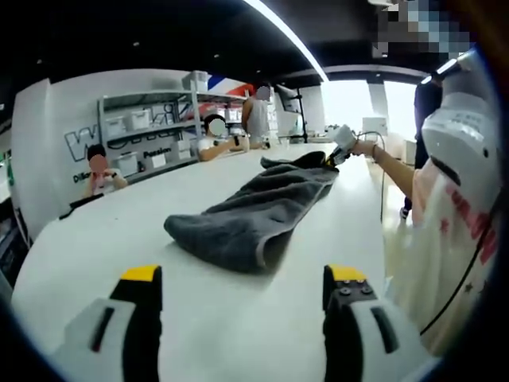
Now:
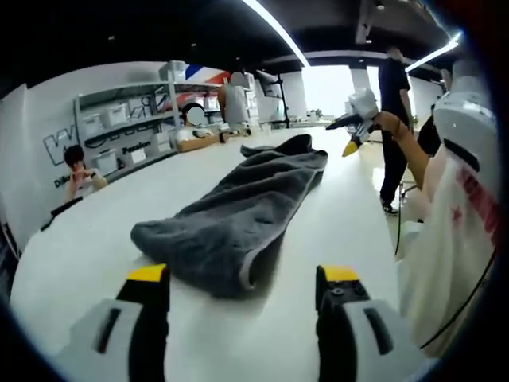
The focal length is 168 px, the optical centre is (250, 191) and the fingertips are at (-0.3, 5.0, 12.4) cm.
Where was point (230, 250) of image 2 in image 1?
[250, 234]
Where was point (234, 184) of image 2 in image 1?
[253, 190]
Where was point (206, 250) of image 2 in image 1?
[231, 235]
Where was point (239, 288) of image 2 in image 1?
[254, 264]
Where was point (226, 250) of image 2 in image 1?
[246, 234]
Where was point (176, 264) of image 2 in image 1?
[203, 247]
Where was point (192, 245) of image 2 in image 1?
[219, 232]
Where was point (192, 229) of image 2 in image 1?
[218, 221]
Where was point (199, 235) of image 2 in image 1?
[225, 225]
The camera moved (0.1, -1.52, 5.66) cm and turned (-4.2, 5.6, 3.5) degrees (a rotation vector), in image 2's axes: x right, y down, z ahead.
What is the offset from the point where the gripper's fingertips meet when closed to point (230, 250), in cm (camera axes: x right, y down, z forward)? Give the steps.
In image 1: (250, 234)
Lens distortion: too large to triangulate
Depth ≈ 14.7 cm
Right of the camera ≈ -1.8 cm
Down from the camera ≈ 5.4 cm
Offset = (right, down, depth) - fingertips = (-1.8, 5.4, 14.7) - (-0.3, 5.0, 12.4) = (-1.5, 0.4, 2.3) cm
Would closing now pinch that exact spot? no
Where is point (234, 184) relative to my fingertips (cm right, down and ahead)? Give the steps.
In image 1: (253, 190)
Lens distortion: small
With the camera's turn undone = (253, 190) rotated by (4.2, -5.6, -3.5) degrees = (236, 178)
Shift in y = 178 - 184 = -6 px, too small to triangulate
Depth ≈ 35.8 cm
Right of the camera = (x - centre x) * depth / focal length = (234 - 250) * 35.8 / 168 = -3.4 cm
Down from the camera = (y - centre y) * depth / focal length = (184 - 191) * 35.8 / 168 = -1.5 cm
Offset = (right, down, depth) - fingertips = (-3.4, -1.5, 35.8) - (-0.3, 5.0, 12.4) = (-3.1, -6.5, 23.4) cm
Would closing now pinch that exact spot? no
